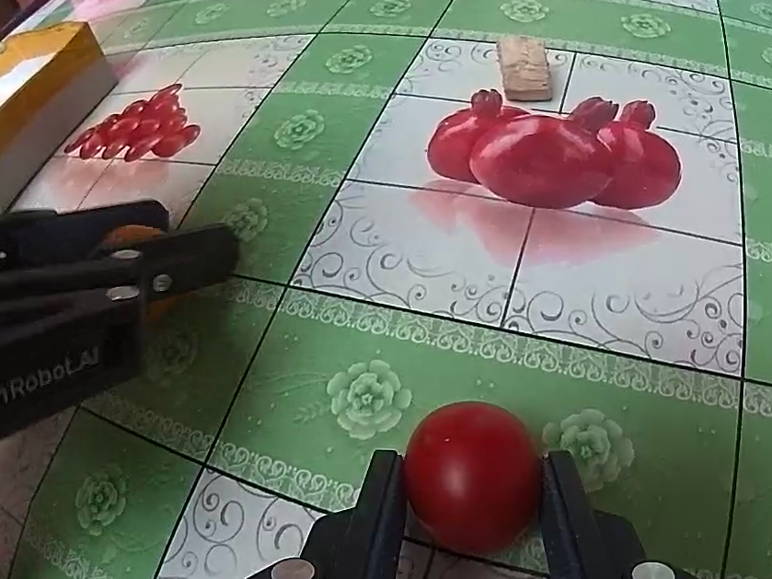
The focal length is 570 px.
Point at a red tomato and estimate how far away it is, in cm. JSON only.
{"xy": [472, 476], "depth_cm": 10.5}
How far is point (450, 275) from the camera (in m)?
0.162
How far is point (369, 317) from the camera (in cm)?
15.7
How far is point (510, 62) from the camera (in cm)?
18.5
